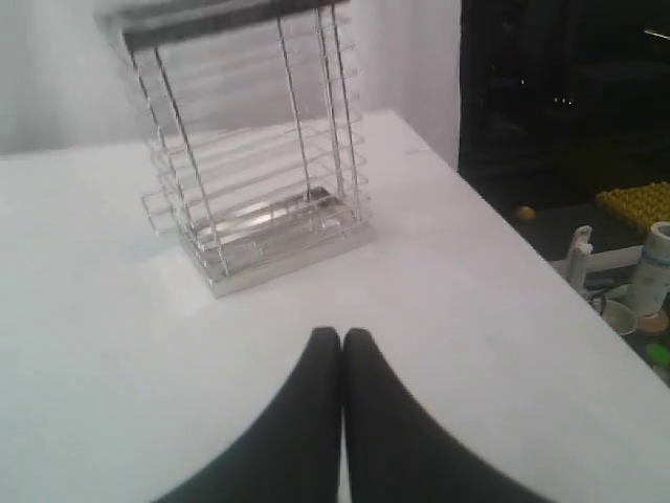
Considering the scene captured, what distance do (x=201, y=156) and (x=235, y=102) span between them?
178 mm

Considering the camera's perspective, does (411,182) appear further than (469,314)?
Yes

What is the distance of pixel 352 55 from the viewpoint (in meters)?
0.767

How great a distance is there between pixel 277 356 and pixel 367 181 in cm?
26.3

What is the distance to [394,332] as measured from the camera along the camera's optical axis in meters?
0.354

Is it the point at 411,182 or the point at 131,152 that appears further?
the point at 131,152

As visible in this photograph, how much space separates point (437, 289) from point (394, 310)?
41mm

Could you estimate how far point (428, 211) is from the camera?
495 millimetres

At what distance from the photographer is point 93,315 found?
15.25 inches

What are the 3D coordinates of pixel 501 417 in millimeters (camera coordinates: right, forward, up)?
(94, 291, -105)

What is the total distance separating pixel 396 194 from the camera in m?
0.527

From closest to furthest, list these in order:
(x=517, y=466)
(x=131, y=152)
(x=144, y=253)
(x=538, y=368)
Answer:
(x=517, y=466)
(x=538, y=368)
(x=144, y=253)
(x=131, y=152)

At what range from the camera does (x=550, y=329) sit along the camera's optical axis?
34.9 cm

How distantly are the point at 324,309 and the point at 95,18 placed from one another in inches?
21.47

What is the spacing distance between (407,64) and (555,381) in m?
0.592

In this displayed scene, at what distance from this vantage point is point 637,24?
1581 millimetres

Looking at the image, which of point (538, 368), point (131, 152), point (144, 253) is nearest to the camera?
point (538, 368)

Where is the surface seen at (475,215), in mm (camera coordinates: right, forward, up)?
(133, 483, 14)

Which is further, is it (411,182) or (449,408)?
(411,182)

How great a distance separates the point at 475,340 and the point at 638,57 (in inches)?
65.63

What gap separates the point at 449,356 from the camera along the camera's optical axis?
33.2 centimetres

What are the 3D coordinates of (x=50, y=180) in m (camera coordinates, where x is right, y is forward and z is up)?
(-0.326, 0.601, 0.057)

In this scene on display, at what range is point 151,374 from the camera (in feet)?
1.094
